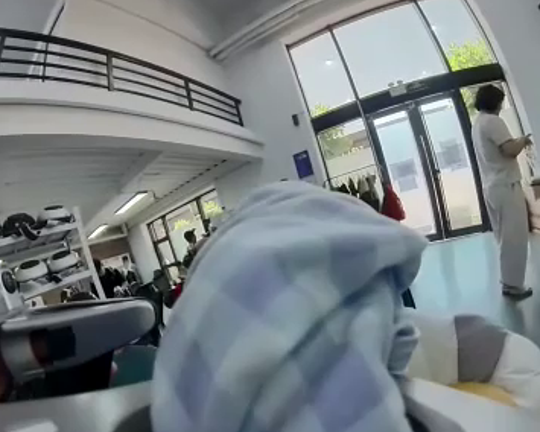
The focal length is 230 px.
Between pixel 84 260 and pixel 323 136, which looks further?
pixel 323 136

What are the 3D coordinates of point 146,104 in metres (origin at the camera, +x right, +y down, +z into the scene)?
(-1.368, -1.266, 2.385)

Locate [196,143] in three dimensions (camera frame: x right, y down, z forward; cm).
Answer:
(-95.4, -95.4, 298.9)

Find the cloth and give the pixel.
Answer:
(283, 388)

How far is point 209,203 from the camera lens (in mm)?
5431

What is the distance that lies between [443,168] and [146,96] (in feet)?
14.16

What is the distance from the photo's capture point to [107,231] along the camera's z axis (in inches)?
241.01

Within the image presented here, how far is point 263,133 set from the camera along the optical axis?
425.5cm

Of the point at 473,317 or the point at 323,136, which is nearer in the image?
the point at 473,317

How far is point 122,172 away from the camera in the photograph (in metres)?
3.44

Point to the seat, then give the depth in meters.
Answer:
(490, 355), 0.570 meters

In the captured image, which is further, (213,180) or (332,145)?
(213,180)

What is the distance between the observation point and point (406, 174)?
336.8cm

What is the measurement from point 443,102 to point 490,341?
12.392 feet

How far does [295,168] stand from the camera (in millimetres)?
4023

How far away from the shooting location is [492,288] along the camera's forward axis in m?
1.42

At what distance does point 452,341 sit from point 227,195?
454.0 centimetres

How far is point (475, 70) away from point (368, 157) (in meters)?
2.32

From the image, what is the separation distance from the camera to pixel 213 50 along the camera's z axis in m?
4.10
